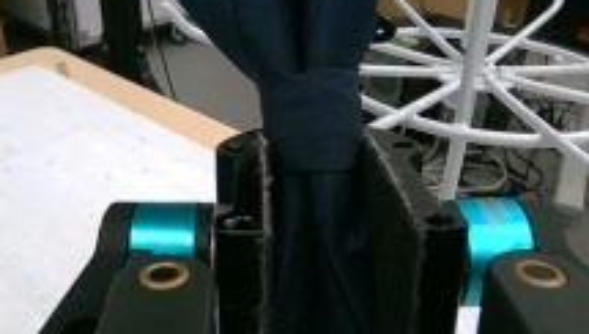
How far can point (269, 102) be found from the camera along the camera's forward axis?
0.109 m

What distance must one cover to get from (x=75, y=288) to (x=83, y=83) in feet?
2.195

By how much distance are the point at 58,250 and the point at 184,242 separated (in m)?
0.373

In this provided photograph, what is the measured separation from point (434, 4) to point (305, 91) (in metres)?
2.595

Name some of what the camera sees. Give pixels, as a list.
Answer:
- navy bow tie [302, 121]

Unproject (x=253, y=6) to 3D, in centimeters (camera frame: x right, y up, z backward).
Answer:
(-0.7, 2.7, -9.9)

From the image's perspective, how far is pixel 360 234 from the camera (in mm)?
104

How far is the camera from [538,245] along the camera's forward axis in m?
0.084

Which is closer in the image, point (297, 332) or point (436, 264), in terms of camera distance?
point (436, 264)

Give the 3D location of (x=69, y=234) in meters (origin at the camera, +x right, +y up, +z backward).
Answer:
(-0.168, -0.050, -0.436)

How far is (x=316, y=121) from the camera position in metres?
0.105

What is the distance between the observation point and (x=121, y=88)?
0.687 metres

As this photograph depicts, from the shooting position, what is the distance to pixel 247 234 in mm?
81

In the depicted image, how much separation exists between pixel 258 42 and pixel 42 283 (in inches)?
13.57

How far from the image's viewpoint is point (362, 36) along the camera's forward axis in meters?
0.110

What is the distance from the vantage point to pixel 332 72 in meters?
0.107

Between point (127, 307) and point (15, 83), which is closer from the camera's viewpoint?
point (127, 307)

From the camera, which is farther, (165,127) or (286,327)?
(165,127)
